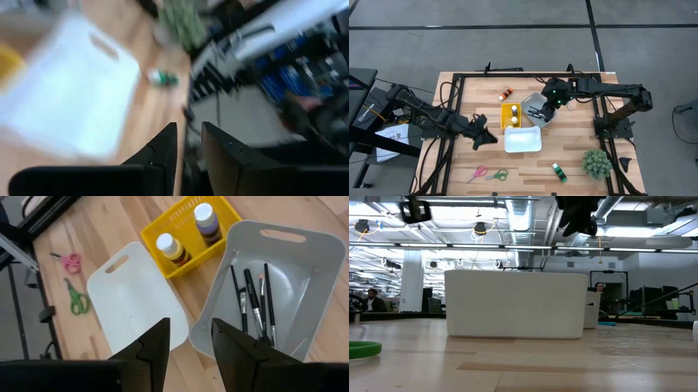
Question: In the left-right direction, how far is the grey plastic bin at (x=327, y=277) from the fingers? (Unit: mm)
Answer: right 183 mm

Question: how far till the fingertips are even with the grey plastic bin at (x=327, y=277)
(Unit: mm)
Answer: 121 mm

